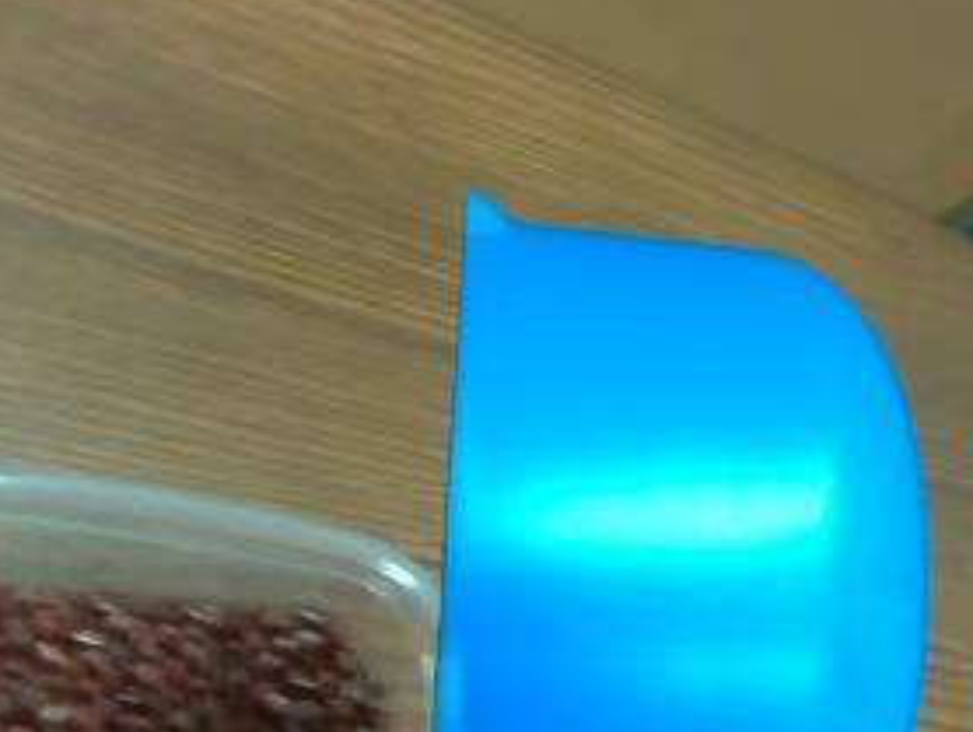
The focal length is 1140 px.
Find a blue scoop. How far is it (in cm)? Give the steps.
Position in the image: (684, 625)
Opposite edges: (447, 560), (926, 589)
Apparent size = √((926 - 447)² + (589 - 560)²) = 480 px
Physical size ≈ 4.3 cm
Distance = focal length × physical size / apparent size = 1140 × 4.3 / 480 = 10.2 cm
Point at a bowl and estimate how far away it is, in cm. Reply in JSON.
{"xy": [29, 530], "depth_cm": 24.8}
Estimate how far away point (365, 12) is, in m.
0.456
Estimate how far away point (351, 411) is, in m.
0.384
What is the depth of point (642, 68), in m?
0.522
